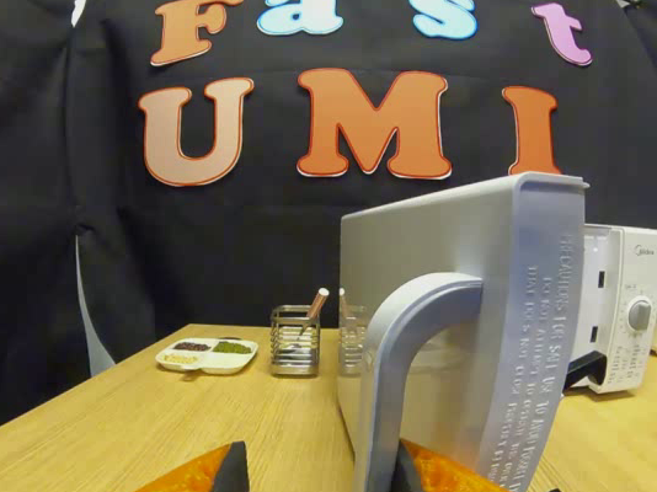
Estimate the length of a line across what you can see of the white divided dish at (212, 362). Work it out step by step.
Physical size ≈ 17.6 cm
Edge pixels: (156, 356), (255, 356)
Size in pixels = 255 − 156 = 99 px
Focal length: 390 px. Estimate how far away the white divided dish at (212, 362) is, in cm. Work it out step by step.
Distance from the camera = focal length × physical size ÷ size in pixels = 390 × 17.6 ÷ 99 = 69.3 cm
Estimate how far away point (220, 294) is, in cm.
95.3
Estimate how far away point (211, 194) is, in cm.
90.5
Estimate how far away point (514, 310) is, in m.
0.106
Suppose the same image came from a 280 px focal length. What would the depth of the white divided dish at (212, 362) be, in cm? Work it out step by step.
Distance from the camera = focal length × physical size ÷ size in pixels = 280 × 17.6 ÷ 99 = 49.8 cm
